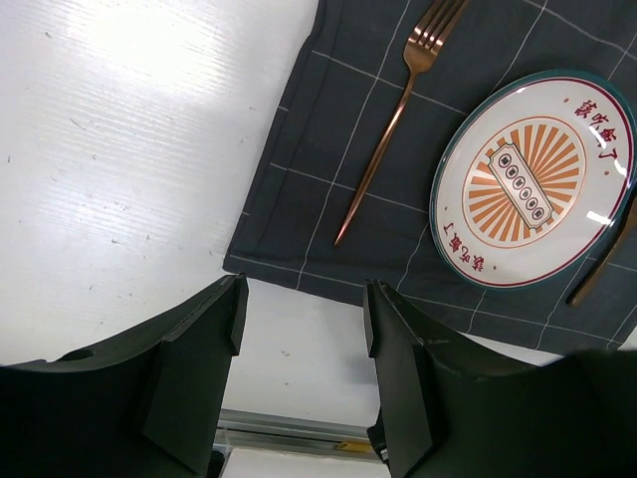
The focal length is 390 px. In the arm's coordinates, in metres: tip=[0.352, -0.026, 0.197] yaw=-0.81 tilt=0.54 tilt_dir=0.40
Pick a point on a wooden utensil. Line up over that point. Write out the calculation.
Wooden utensil: at (580, 293)
Where the gripper would land: (267, 181)
Error right in the image ≈ 0.335 m
Error up in the image ≈ -0.138 m
Image right, in the arm's axes = (cos(yaw), sin(yaw)) = (cos(-0.81), sin(-0.81)) = (0.689, -0.724)
Image up, in the arm's axes = (-sin(yaw), cos(yaw)) = (0.724, 0.689)
Move = error right × image right + error up × image up = 0.335 × (0.689, -0.724) + (-0.138) × (0.724, 0.689) = (0.131, -0.338) m
Target = tip + move = (0.352, -0.026) + (0.131, -0.338) = (0.483, -0.364) m
Length of the move = √(0.131² + (-0.338)²) = 0.362 m
Already lined up (within 0.02 m)? 0.362 ≥ 0.02, so no
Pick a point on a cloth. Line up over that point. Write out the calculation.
Cloth: at (348, 79)
Where the gripper would land: (267, 181)
Error right in the image ≈ 0.065 m
Error up in the image ≈ 0.077 m
Image right, in the arm's axes = (cos(yaw), sin(yaw)) = (cos(-0.81), sin(-0.81)) = (0.689, -0.724)
Image up, in the arm's axes = (-sin(yaw), cos(yaw)) = (0.724, 0.689)
Move = error right × image right + error up × image up = 0.065 × (0.689, -0.724) + 0.077 × (0.724, 0.689) = (0.101, 0.006) m
Target = tip + move = (0.352, -0.026) + (0.101, 0.006) = (0.453, -0.020) m
Length of the move = √(0.101² + 0.006²) = 0.101 m
Already lined up (within 0.02 m)? 0.101 ≥ 0.02, so no
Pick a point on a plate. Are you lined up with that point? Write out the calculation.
Plate: at (535, 171)
Where the gripper would land: (267, 181)
Error right in the image ≈ 0.244 m
Error up in the image ≈ 0.000 m
Image right, in the arm's axes = (cos(yaw), sin(yaw)) = (cos(-0.81), sin(-0.81)) = (0.689, -0.724)
Image up, in the arm's axes = (-sin(yaw), cos(yaw)) = (0.724, 0.689)
Move = error right × image right + error up × image up = 0.244 × (0.689, -0.724) + 0.000 × (0.724, 0.689) = (0.168, -0.177) m
Target = tip + move = (0.352, -0.026) + (0.168, -0.177) = (0.520, -0.203) m
Length of the move = √(0.168² + (-0.177)²) = 0.244 m
Lined up (within 0.02 m)? 0.244 ≥ 0.02, so no
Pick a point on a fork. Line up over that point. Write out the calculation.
Fork: at (434, 27)
Where the gripper would land: (267, 181)
Error right in the image ≈ 0.127 m
Error up in the image ≈ 0.112 m
Image right, in the arm's axes = (cos(yaw), sin(yaw)) = (cos(-0.81), sin(-0.81)) = (0.689, -0.724)
Image up, in the arm's axes = (-sin(yaw), cos(yaw)) = (0.724, 0.689)
Move = error right × image right + error up × image up = 0.127 × (0.689, -0.724) + 0.112 × (0.724, 0.689) = (0.169, -0.015) m
Target = tip + move = (0.352, -0.026) + (0.169, -0.015) = (0.521, -0.041) m
Length of the move = √(0.169² + (-0.015)²) = 0.170 m
Already lined up (within 0.02 m)? 0.170 ≥ 0.02, so no
